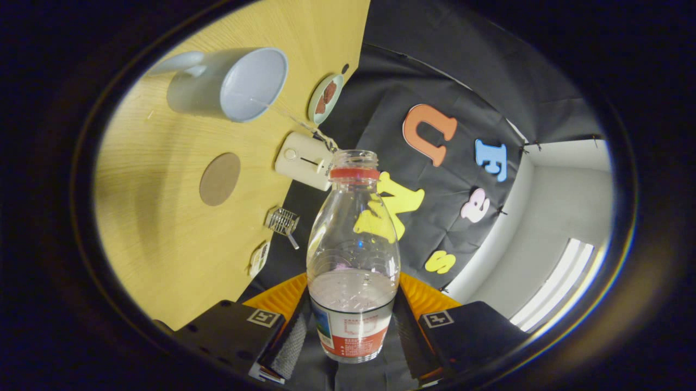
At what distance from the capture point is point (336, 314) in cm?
8.9

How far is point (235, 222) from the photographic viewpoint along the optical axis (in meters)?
0.36

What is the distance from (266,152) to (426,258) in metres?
1.08

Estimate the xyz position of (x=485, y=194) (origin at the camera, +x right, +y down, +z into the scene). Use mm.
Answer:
(876, -57, 942)

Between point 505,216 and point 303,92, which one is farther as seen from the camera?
point 505,216

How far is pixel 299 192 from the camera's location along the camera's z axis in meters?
0.78

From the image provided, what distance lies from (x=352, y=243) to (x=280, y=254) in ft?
3.05

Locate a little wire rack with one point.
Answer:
(282, 221)

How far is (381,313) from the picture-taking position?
0.09m

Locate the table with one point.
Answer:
(163,261)

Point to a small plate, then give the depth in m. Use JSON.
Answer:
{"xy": [325, 98], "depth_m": 0.472}

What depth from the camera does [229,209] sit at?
30.9cm

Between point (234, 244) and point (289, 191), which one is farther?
point (289, 191)

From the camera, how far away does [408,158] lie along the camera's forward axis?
81.1cm

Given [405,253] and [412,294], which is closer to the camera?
[412,294]

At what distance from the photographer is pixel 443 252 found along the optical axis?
3.353 feet

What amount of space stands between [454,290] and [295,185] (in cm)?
167.7

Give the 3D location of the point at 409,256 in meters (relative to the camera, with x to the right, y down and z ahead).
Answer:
(0.340, 0.378, 0.987)

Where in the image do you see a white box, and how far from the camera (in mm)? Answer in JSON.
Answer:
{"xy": [304, 161], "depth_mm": 414}

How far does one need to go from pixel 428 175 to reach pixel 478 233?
2.209 feet

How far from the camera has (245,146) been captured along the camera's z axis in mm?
276
